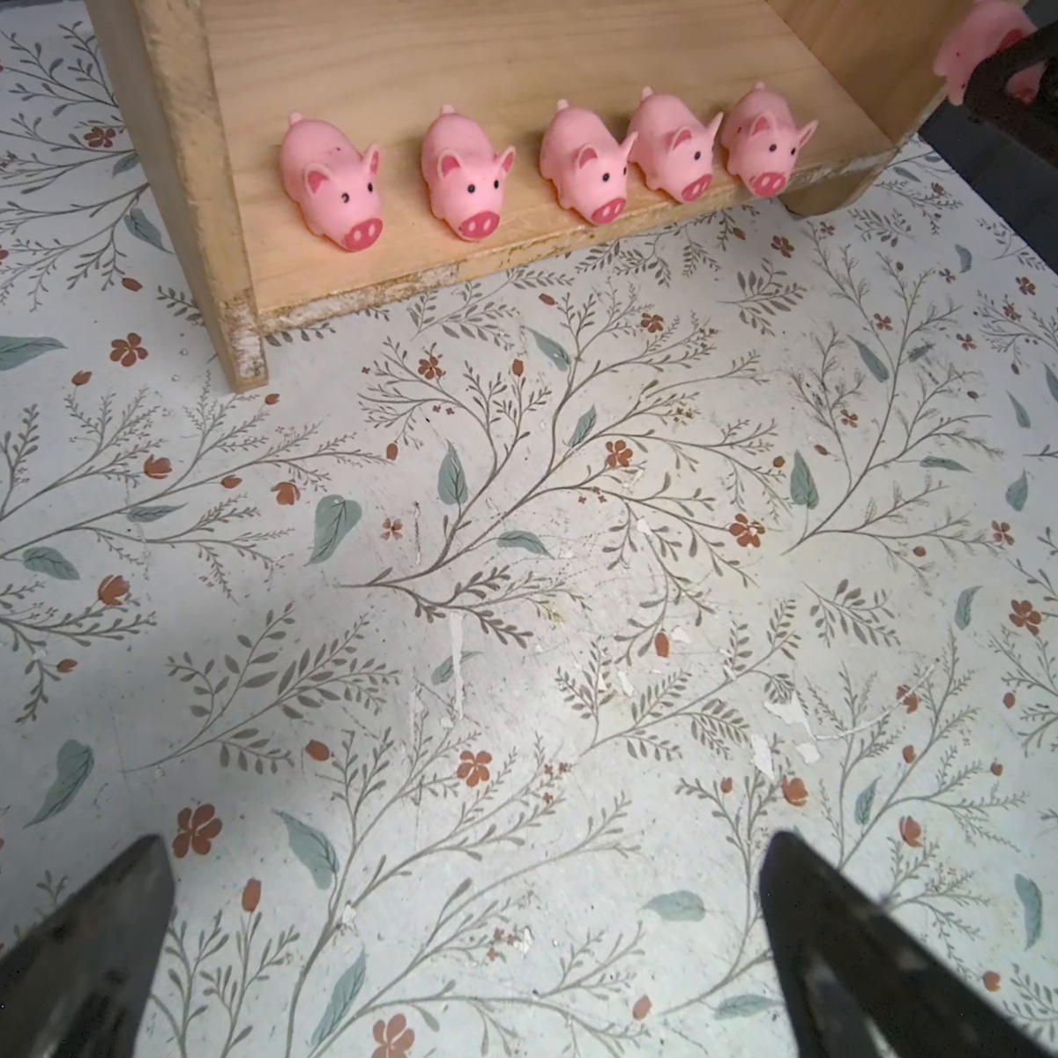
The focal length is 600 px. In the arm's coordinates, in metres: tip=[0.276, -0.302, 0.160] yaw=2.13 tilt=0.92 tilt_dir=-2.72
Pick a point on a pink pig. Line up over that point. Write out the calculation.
Pink pig: at (326, 174)
Where the gripper would land: (394, 847)
Offset right in the picture ≈ -0.040 m
Offset up in the picture ≈ 0.209 m
Picture right, in the arm's axes = (cos(yaw), sin(yaw)) = (cos(2.13), sin(2.13)) = (-0.531, 0.848)
Picture up, in the arm's axes = (-sin(yaw), cos(yaw)) = (-0.848, -0.531)
Move = offset right · picture right + offset up · picture up = -0.040 · (-0.531, 0.848) + 0.209 · (-0.848, -0.531) = (-0.156, -0.145) m
Goal = tip + move = (0.276, -0.302) + (-0.156, -0.145) = (0.120, -0.447) m
Length of the move = √((-0.156)² + (-0.145)²) = 0.213 m
Lined up to begin with (within 0.02 m)? 0.213 ≥ 0.02, so no
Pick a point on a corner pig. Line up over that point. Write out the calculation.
Corner pig: at (761, 137)
Where the gripper would land: (394, 847)
Offset right in the picture ≈ 0.157 m
Offset up in the picture ≈ 0.284 m
Picture right, in the arm's axes = (cos(yaw), sin(yaw)) = (cos(2.13), sin(2.13)) = (-0.531, 0.848)
Picture up, in the arm's axes = (-sin(yaw), cos(yaw)) = (-0.848, -0.531)
Move = offset right · picture right + offset up · picture up = 0.157 · (-0.531, 0.848) + 0.284 · (-0.848, -0.531) = (-0.324, -0.018) m
Goal = tip + move = (0.276, -0.302) + (-0.324, -0.018) = (-0.048, -0.320) m
Length of the move = √((-0.324)² + (-0.018)²) = 0.324 m
Lined up to begin with (within 0.02 m)? 0.324 ≥ 0.02, so no
